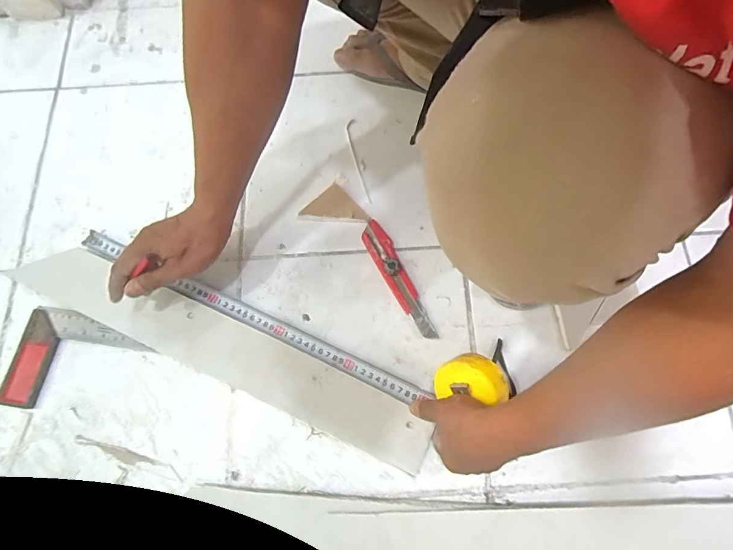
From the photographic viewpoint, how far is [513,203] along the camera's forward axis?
0.596ft

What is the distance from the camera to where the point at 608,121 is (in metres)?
0.160

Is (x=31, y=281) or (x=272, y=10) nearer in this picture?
(x=272, y=10)

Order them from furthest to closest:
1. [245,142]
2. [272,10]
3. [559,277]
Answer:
[245,142] → [272,10] → [559,277]

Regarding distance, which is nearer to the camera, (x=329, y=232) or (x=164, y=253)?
(x=164, y=253)

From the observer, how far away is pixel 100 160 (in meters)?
0.626

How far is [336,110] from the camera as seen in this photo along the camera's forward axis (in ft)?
2.026

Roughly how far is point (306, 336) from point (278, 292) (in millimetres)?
70

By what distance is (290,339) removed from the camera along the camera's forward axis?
1.701 feet

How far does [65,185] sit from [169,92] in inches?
7.84

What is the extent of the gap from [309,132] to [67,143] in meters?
0.357

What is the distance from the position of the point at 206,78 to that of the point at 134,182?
31.6 centimetres

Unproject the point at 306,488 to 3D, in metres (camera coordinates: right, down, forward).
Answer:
(-0.066, 0.244, 0.474)

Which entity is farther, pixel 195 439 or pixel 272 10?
pixel 195 439

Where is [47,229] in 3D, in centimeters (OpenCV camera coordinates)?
(-42.8, -6.1, 58.8)

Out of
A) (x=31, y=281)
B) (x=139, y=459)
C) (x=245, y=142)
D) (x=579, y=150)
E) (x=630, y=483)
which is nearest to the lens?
(x=579, y=150)

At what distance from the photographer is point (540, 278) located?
194 mm

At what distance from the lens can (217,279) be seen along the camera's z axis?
1.810ft

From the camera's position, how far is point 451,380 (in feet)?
1.424

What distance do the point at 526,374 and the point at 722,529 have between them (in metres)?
0.236

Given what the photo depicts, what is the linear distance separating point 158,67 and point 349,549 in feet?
2.352

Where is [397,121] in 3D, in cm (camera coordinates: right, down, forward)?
(4.7, -22.6, 60.4)

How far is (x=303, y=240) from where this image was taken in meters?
0.561
